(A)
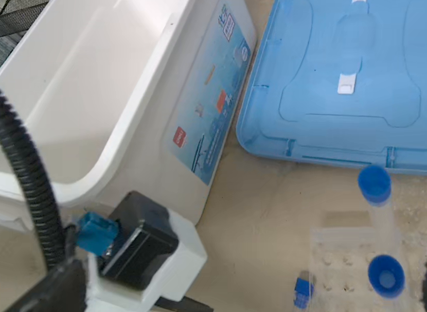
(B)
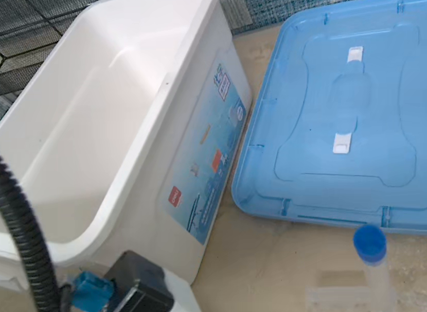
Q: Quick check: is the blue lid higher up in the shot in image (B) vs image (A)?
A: no
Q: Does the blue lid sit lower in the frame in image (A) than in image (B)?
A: no
